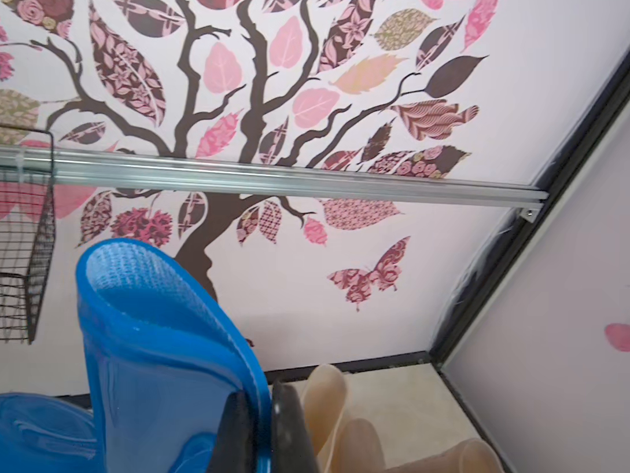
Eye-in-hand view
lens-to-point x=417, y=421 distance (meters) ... 0.854
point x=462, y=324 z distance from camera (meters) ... 0.984
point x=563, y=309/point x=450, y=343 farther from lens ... point x=450, y=343
